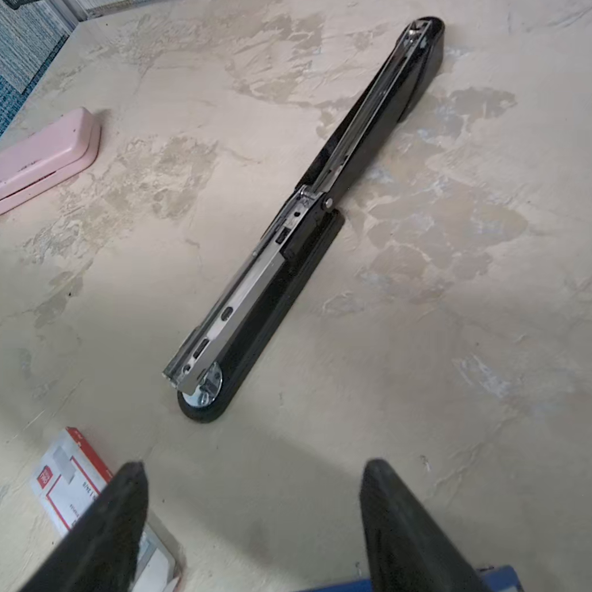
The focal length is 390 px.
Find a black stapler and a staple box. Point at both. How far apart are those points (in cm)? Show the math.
Black stapler: pixel (280, 262), depth ≈ 23.4 cm
Staple box: pixel (66, 481), depth ≈ 24.6 cm
Gap across the image ≈ 18.7 cm
Depth gap = 24.6 - 23.4 = 1.2 cm
Total distance = √(gap across the image² + depth gap²) = √(18.7² + 1.2²) = 18.7 cm
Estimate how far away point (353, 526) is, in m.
0.181
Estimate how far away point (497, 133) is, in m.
0.234
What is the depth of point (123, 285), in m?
0.319
